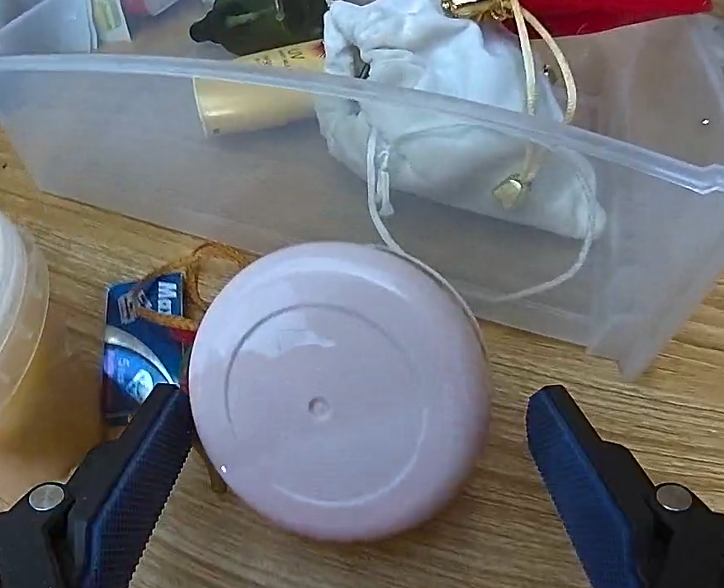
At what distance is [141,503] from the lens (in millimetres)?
81

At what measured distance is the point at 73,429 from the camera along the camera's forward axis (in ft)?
0.374

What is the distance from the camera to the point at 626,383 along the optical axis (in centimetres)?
13.9

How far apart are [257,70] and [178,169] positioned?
0.054 metres

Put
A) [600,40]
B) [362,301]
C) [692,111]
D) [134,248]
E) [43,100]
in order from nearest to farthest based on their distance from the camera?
[362,301]
[692,111]
[43,100]
[134,248]
[600,40]

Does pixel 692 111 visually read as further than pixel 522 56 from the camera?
No

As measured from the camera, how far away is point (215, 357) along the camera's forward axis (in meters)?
0.098

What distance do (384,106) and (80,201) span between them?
15.2cm

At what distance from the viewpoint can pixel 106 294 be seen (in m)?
0.153

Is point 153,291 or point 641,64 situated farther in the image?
point 641,64

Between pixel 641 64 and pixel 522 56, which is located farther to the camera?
pixel 641 64

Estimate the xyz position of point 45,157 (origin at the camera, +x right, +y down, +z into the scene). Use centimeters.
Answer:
(-12.6, -5.2, 16.9)

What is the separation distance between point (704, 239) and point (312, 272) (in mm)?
83

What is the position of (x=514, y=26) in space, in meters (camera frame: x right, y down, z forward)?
(0.048, -0.082, 0.138)

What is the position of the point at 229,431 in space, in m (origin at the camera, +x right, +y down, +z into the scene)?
(-0.026, 0.028, 0.097)

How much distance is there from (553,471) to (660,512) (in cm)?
3.0

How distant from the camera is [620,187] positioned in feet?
0.301

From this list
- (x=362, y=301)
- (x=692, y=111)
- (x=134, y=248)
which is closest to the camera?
(x=362, y=301)

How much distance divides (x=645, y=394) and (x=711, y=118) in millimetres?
82

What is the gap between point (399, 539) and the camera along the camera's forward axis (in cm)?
11.7

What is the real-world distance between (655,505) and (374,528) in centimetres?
5.2

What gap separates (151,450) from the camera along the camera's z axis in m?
0.087

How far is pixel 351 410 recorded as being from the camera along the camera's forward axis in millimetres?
90
